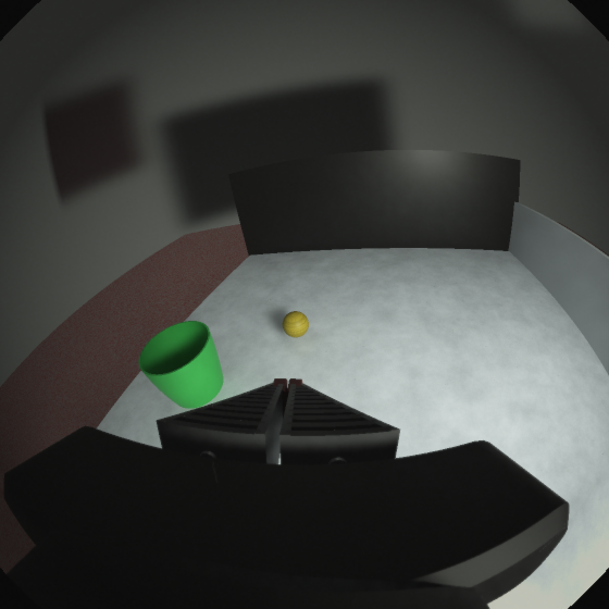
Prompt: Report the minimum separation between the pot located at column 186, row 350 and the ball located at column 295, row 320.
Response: ~15 cm

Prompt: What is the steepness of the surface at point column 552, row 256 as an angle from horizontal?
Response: ~90 degrees

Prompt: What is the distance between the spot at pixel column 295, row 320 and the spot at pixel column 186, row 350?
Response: ~24 cm

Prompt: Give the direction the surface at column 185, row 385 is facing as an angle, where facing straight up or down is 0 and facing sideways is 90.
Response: ~83 degrees

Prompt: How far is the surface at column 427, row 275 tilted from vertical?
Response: ~90 degrees

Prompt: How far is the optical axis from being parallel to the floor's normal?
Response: ~58 degrees

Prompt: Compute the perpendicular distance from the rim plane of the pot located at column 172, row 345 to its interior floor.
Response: ~10 cm

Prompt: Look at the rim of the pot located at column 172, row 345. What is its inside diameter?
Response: ~14 cm

